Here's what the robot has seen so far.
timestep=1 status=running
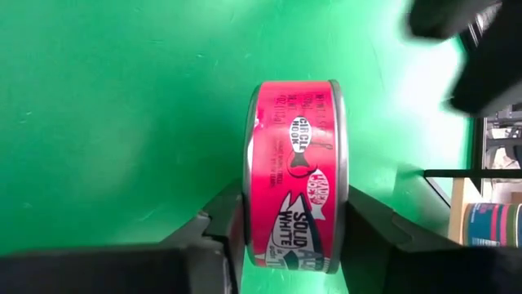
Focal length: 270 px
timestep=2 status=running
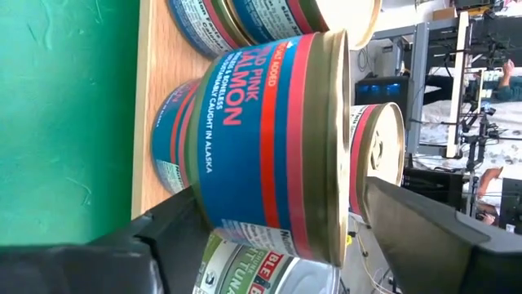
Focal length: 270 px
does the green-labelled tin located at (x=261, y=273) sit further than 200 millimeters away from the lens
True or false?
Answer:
False.
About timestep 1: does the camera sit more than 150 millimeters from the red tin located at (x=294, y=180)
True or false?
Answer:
False.
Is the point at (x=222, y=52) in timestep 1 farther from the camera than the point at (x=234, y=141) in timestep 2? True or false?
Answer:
True.
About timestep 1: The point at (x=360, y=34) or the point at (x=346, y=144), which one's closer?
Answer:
The point at (x=346, y=144).
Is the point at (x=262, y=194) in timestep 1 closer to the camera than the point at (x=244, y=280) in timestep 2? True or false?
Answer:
True.
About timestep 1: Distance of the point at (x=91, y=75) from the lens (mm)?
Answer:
115 millimeters.
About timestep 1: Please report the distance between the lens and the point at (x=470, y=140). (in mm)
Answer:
514 millimeters.
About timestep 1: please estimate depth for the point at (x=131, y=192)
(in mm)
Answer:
122 millimeters.
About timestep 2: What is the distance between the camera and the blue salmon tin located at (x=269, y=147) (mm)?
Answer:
74 millimeters.
